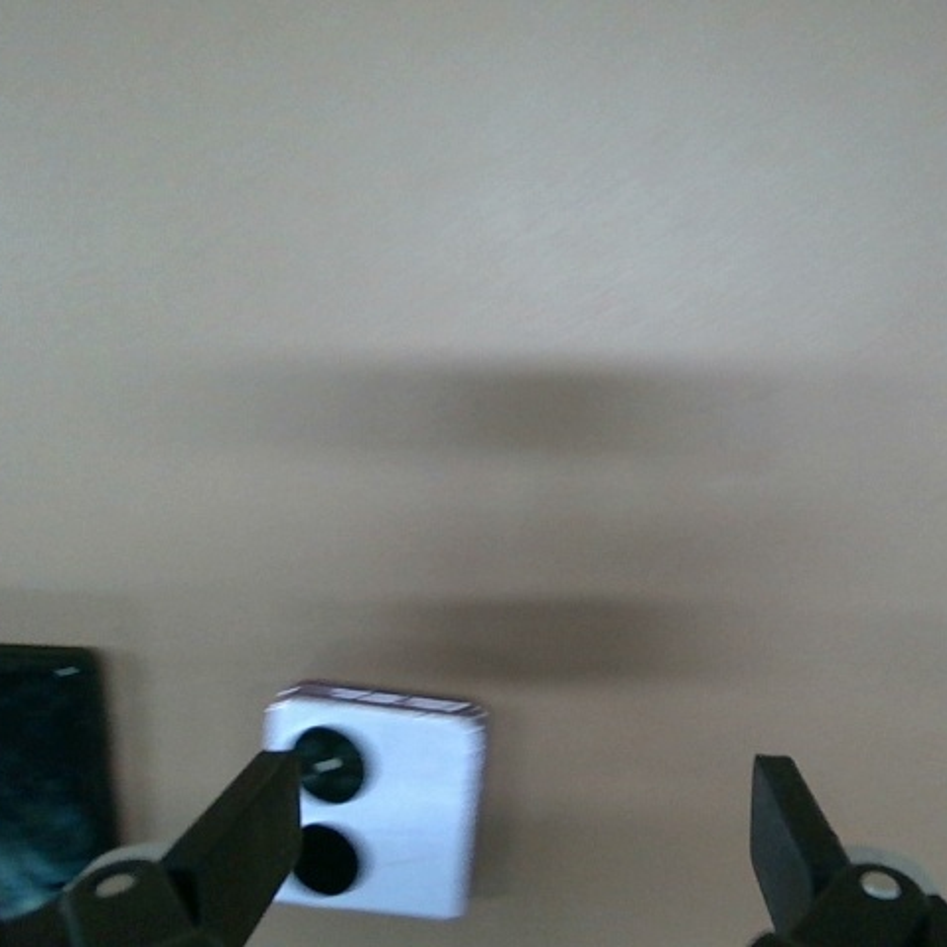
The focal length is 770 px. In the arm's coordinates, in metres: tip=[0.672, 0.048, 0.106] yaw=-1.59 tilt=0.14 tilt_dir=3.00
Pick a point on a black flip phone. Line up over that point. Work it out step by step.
Black flip phone: at (24, 744)
Where the gripper would land: (552, 582)
Offset right in the picture ≈ -0.196 m
Offset up in the picture ≈ -0.057 m
Picture right, in the arm's axes = (cos(yaw), sin(yaw)) = (cos(-1.59), sin(-1.59)) = (-0.019, -1.000)
Picture up, in the arm's axes = (-sin(yaw), cos(yaw)) = (1.000, -0.019)
Move = offset right × picture right + offset up × picture up = -0.196 × (-0.019, -1.000) + (-0.057) × (1.000, -0.019) = (-0.053, 0.197) m
Target = tip + move = (0.672, 0.048) + (-0.053, 0.197) = (0.619, 0.245) m
Distance to move = √((-0.053)² + 0.197²) = 0.204 m
Lined up already (within 0.02 m)? 0.204 ≥ 0.02, so no
